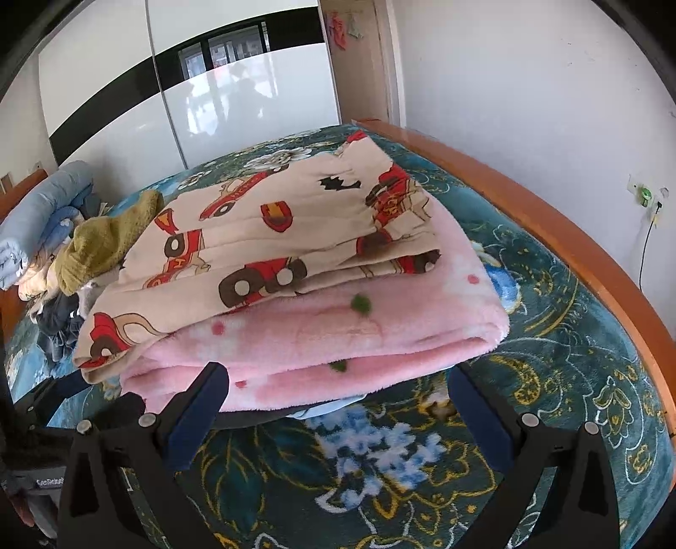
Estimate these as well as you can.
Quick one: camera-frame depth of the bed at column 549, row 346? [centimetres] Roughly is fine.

It's 20 centimeters away.

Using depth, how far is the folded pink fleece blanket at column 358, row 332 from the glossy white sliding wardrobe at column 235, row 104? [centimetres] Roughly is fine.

About 166 centimeters.

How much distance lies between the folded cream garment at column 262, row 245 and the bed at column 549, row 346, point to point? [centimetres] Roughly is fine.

That's roughly 28 centimeters.

